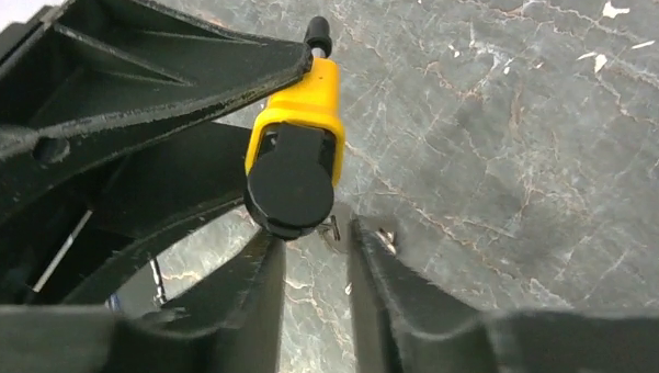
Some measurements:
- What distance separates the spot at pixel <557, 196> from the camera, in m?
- ~0.217 m
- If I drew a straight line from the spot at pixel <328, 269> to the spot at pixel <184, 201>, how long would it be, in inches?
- ~5.1 in
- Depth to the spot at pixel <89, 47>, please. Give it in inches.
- ~5.8 in
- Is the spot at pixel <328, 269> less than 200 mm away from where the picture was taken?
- no
